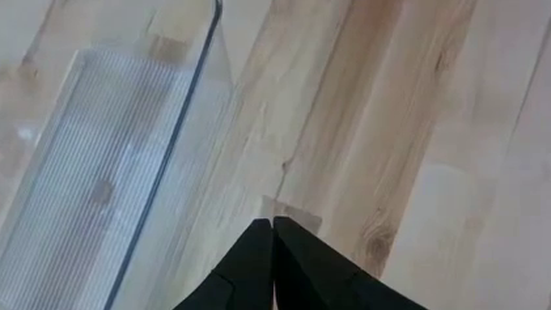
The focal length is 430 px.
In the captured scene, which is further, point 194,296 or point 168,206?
point 168,206

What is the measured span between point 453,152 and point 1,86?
0.33 meters

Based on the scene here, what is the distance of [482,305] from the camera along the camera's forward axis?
251 millimetres

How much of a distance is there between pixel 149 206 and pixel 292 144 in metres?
0.10

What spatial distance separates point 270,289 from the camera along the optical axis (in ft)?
0.23

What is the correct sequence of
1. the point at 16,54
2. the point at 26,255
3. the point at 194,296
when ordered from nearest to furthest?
the point at 194,296, the point at 26,255, the point at 16,54

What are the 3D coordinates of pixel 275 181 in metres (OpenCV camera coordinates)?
(-0.001, 0.017, 0.279)

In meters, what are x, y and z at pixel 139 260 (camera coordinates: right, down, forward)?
(-0.091, 0.071, 0.274)

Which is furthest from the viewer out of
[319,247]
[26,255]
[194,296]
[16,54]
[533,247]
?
[16,54]

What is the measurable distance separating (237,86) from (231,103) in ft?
0.04

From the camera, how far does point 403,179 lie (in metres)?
0.27

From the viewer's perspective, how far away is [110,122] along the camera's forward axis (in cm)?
29.9

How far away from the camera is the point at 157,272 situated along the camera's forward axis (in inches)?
10.68

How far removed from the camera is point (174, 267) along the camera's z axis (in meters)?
0.27

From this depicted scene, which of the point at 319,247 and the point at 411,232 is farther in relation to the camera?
the point at 411,232

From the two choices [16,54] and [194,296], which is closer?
[194,296]

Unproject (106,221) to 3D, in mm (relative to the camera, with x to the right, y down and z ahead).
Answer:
(-117, 46, 282)

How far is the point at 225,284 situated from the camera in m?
0.07

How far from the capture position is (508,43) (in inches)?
11.25

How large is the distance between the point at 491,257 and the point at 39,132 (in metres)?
0.31

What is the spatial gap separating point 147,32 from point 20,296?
0.21m

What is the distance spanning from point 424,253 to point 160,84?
20.8cm

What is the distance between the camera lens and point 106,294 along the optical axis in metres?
0.27
